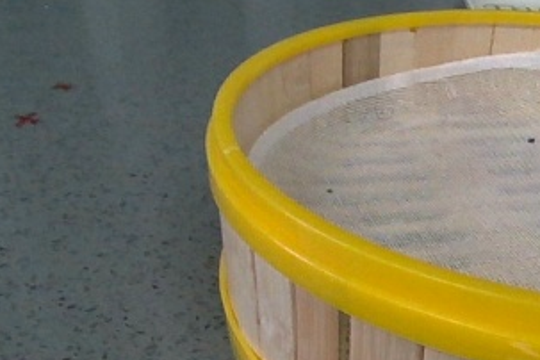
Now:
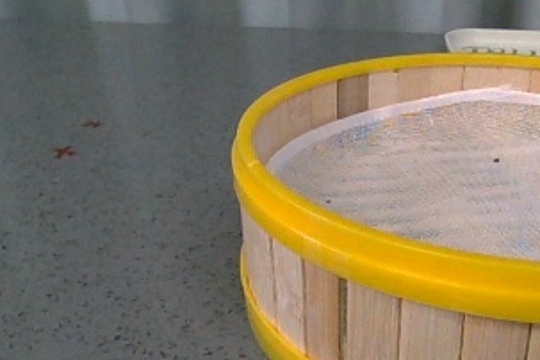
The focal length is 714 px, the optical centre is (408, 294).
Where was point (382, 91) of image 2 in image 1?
[396, 54]
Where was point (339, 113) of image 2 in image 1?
[344, 80]
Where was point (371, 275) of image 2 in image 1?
[384, 313]
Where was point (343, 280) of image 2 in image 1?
[345, 316]
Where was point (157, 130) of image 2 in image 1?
[137, 95]
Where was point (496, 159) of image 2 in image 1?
[530, 139]
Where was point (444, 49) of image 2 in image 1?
[463, 5]
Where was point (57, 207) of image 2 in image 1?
[12, 187]
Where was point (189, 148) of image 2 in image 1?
[172, 117]
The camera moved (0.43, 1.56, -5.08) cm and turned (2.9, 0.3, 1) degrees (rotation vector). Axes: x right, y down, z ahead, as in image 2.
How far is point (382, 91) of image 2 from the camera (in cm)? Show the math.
Same point in image 1: (396, 54)
Lens distortion: small
Corrected for the turn = (396, 54) rotated by (-2.9, -0.3, -1) degrees = (389, 94)
Disparity in x = 389 - 382 = 7 px, too small to triangulate
Estimated depth ≈ 34.0 cm
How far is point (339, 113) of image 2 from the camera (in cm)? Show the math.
Same point in image 1: (344, 80)
Lens distortion: small
Corrected for the turn = (344, 80) rotated by (-2.9, -0.3, -1) degrees = (338, 120)
Disparity in y = 120 - 113 = 7 px, too small to triangulate
Estimated depth ≈ 32.8 cm
